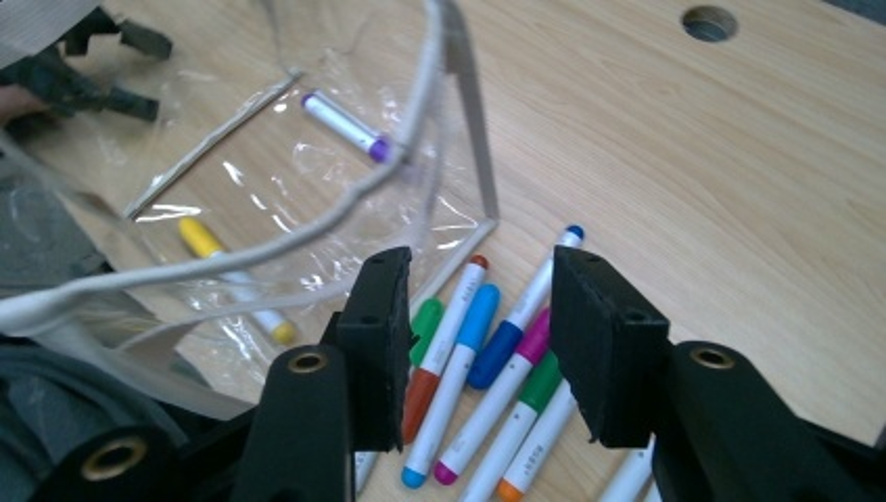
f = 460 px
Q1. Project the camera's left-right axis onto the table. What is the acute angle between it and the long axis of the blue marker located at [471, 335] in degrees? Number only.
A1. 66

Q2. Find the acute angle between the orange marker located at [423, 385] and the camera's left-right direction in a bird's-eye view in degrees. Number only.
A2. 67

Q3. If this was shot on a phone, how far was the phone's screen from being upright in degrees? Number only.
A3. 65

